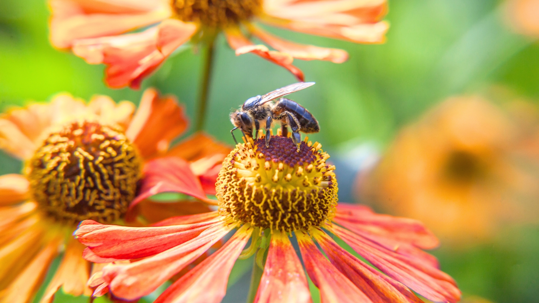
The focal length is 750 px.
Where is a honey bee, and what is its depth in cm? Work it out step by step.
Location: (274, 113)
Opposite edges: (230, 117), (312, 114)
Size in pixels = sqrt((312 - 230)^2 + (117 - 114)^2) = 82 px
Actual size ≈ 1.4 cm
Depth = focal length * actual size / size in pixels = 750 * 1.4 / 82 = 12.8 cm
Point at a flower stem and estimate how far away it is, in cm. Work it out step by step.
Location: (205, 81)
Opposite edges: (198, 130), (213, 32)
Size in pixels = sqrt((213 - 198)^2 + (130 - 32)^2) = 99 px
Actual size ≈ 1.8 cm
Depth = focal length * actual size / size in pixels = 750 * 1.8 / 99 = 13.6 cm
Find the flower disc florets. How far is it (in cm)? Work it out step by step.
Location: (277, 185)
Opposite edges: (217, 180), (337, 189)
Size in pixels = sqrt((337 - 217)^2 + (189 - 180)^2) = 120 px
Actual size ≈ 1.8 cm
Depth = focal length * actual size / size in pixels = 750 * 1.8 / 120 = 11.2 cm
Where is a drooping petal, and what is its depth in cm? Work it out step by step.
Location: (135, 239)
Opposite edges: (80, 242), (217, 221)
Size in pixels = sqrt((217 - 80)^2 + (242 - 221)^2) = 139 px
Actual size ≈ 1.9 cm
Depth = focal length * actual size / size in pixels = 750 * 1.9 / 139 = 10.3 cm
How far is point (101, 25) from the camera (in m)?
0.13
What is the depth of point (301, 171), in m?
0.11
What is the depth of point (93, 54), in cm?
12.1
